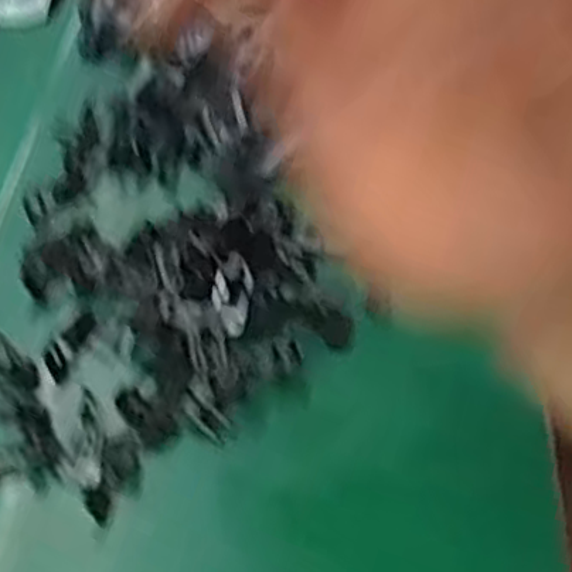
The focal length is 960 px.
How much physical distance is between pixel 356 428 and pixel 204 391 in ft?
0.241

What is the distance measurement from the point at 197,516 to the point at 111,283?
5.25 inches

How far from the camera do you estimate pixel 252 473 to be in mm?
439

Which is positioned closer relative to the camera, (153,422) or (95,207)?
(153,422)

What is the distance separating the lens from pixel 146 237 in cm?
50.0

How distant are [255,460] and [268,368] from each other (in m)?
0.047

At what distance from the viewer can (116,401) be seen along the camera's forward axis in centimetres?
44.5

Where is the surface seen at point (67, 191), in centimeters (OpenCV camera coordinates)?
(-12.3, -5.3, 54.4)

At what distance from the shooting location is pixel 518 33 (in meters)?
1.222

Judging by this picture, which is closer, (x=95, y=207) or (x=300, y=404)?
(x=300, y=404)

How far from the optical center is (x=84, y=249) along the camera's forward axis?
0.494 meters

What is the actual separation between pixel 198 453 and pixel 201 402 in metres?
0.024

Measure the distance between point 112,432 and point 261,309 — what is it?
3.91 inches

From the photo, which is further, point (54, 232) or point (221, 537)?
point (54, 232)

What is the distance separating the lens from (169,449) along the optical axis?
1.448 feet

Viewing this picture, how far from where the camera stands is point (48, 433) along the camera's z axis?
0.431 metres

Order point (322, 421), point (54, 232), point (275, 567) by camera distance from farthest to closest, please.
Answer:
point (54, 232)
point (322, 421)
point (275, 567)

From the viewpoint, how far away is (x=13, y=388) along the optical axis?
1.457 ft

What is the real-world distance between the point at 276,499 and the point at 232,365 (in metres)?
0.071

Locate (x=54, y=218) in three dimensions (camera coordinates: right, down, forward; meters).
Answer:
(-0.127, -0.037, 0.528)

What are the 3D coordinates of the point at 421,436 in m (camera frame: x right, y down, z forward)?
(0.063, 0.070, 0.446)

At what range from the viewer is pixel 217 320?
47.6cm

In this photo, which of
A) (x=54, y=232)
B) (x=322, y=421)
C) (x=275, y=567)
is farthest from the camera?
(x=54, y=232)
